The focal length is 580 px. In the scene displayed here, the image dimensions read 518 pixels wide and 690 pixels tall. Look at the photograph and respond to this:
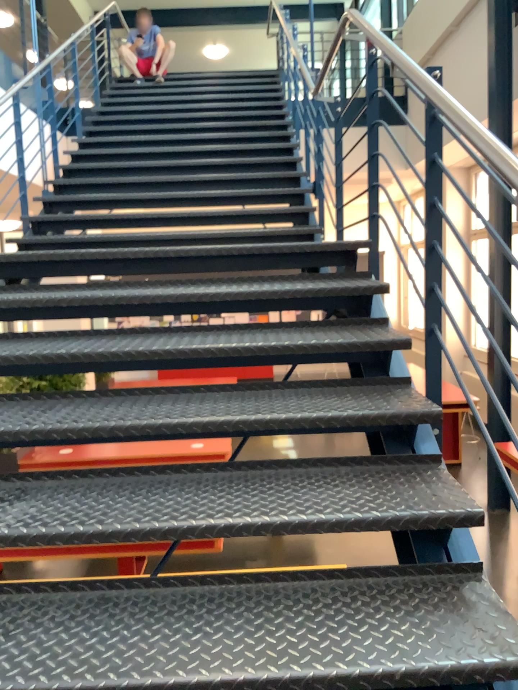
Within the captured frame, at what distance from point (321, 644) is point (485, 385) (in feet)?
2.42

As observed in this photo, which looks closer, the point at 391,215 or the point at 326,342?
the point at 326,342

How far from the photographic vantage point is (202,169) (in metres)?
4.91

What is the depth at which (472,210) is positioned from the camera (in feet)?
5.06

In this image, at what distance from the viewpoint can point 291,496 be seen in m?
1.48

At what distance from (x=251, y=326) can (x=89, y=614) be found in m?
1.19

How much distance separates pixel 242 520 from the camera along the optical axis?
1391 millimetres

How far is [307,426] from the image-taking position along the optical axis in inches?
66.5

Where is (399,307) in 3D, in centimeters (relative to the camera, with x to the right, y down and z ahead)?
(57, -12, 233)

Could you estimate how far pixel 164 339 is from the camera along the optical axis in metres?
2.09

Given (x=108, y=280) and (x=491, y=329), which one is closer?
(x=491, y=329)

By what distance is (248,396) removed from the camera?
1768 mm

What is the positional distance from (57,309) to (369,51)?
1779 mm

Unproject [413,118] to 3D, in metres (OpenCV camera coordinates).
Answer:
(0.56, -0.79, 2.08)

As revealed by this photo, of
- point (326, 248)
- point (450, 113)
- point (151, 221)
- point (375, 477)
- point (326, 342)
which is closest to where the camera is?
point (450, 113)

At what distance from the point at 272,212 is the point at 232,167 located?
0.89 meters

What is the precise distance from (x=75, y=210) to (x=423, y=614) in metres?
3.91

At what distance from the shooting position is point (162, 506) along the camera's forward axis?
1.45 metres

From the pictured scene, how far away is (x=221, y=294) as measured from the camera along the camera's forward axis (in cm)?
239

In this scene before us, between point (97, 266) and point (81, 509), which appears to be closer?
point (81, 509)

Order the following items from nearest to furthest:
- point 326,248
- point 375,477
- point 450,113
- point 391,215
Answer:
point 450,113, point 375,477, point 391,215, point 326,248

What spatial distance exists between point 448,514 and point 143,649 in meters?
0.75

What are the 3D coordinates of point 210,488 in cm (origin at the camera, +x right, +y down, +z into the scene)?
(-13, 40, 155)
